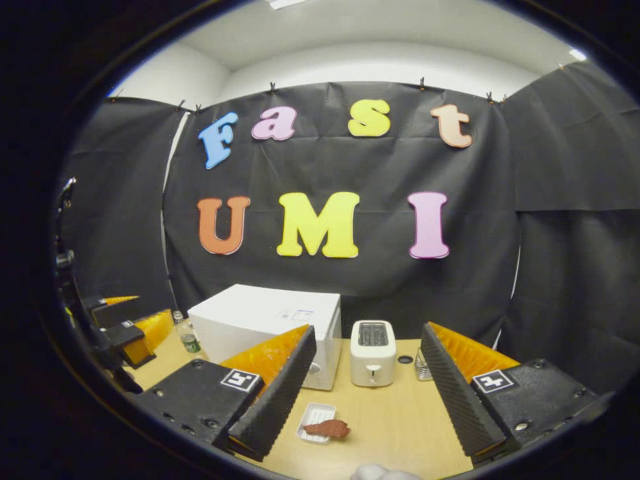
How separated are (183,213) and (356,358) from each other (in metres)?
1.174

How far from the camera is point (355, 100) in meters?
0.826

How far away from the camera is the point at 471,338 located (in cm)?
71.2

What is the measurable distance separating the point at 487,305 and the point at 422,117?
3.442 feet

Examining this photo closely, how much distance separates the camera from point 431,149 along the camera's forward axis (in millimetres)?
749

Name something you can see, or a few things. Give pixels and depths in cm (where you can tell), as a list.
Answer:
- white toaster (372, 353): 45.5 cm
- small bottle (186, 336)
- microwave (261, 319): 51.1 cm
- small white tray (314, 420)

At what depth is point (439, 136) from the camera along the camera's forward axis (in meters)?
0.736

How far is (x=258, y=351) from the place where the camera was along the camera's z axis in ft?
0.353

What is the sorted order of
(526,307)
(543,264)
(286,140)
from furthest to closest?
(286,140) > (526,307) > (543,264)

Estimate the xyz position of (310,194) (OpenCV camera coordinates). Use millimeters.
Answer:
(-47, -225, 913)

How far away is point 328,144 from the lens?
0.875 meters

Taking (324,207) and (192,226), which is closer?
(324,207)

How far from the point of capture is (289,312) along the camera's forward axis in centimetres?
55.5

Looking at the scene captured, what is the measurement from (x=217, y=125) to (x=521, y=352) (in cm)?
200.8

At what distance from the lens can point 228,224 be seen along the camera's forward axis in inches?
38.97

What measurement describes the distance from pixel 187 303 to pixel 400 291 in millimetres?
1208

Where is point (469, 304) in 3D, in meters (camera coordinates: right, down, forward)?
(0.633, 0.323, 0.718)

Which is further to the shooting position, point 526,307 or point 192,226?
point 192,226
